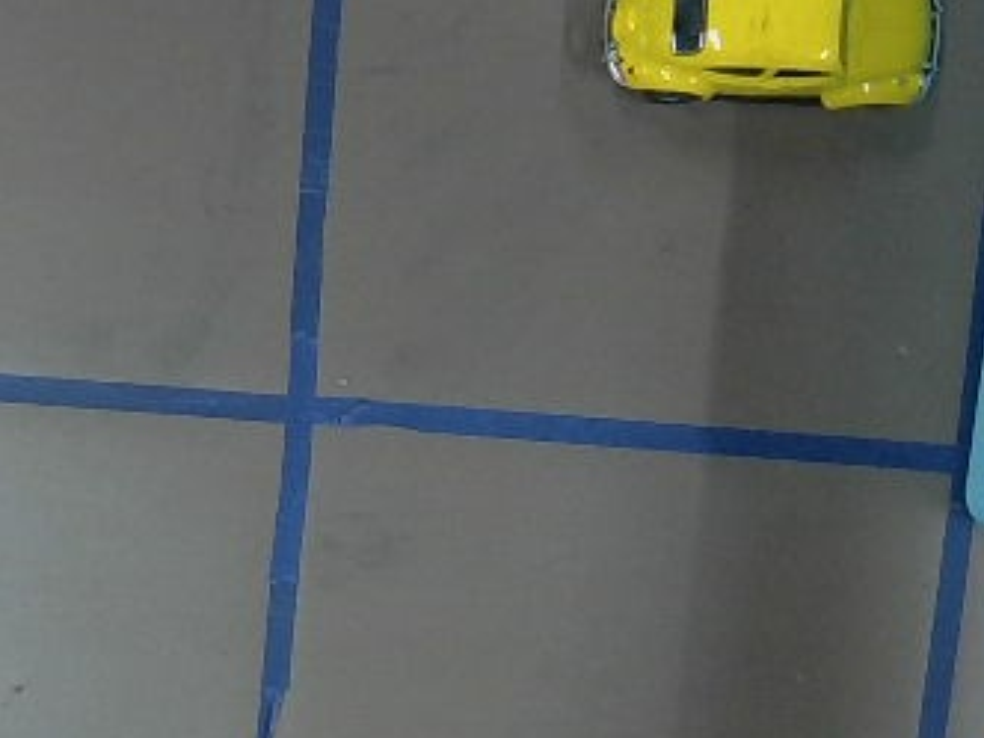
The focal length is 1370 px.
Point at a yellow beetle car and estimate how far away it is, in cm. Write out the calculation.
Location: (700, 25)
Opposite edges: (605, 22), (936, 37)
Span in pixels = √((936 − 605)² + (37 − 22)²) = 331 px
Physical span ≈ 10.9 cm
Distance from the camera = focal length × physical span / span in pixels = 1370 × 10.9 / 331 = 45.1 cm
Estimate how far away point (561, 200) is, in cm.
48.6
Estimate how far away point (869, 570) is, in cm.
49.7
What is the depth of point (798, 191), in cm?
48.5
